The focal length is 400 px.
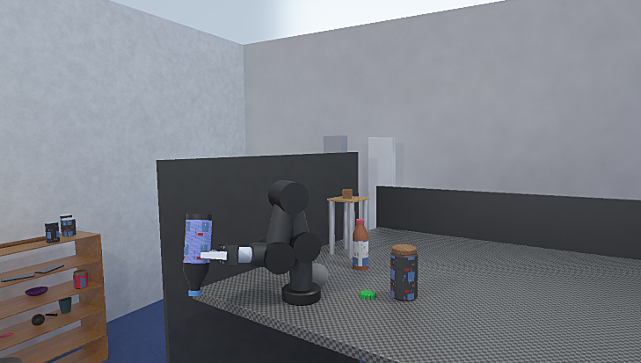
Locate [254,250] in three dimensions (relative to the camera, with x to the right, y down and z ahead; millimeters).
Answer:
(-176, 184, 1073)

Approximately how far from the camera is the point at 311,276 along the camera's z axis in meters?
1.162

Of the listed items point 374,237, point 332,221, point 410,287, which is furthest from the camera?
point 374,237

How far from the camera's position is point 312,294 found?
1131mm

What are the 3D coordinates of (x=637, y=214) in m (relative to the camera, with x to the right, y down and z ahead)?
(1.174, 0.122, 1.529)

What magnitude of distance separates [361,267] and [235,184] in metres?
0.572

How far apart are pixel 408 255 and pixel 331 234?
21.65 inches

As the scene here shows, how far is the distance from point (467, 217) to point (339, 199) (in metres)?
0.672

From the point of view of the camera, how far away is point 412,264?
1.142m

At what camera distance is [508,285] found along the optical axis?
1279 millimetres

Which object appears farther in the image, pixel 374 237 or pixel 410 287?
pixel 374 237

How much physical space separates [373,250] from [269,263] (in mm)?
731

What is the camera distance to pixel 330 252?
1.660 metres

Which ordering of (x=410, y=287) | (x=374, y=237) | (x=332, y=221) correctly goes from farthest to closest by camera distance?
(x=374, y=237) > (x=332, y=221) > (x=410, y=287)

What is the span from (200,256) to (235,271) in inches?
23.28

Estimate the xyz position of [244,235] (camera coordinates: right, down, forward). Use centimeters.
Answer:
(-30.5, 21.5, 160.1)

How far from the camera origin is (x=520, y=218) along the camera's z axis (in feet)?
5.800

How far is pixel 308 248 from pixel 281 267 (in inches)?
3.60

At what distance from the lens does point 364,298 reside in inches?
46.25

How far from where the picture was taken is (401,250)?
1.142 meters

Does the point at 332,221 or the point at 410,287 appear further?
the point at 332,221

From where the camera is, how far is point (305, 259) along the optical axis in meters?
1.124
